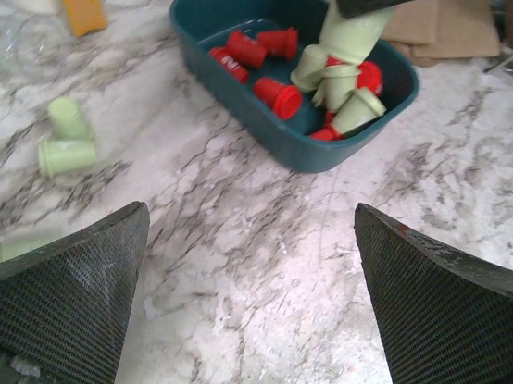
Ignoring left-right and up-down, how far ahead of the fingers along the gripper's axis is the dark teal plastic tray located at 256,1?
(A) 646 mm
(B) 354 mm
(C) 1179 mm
(B)
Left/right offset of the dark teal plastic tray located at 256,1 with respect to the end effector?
Right 8 mm.
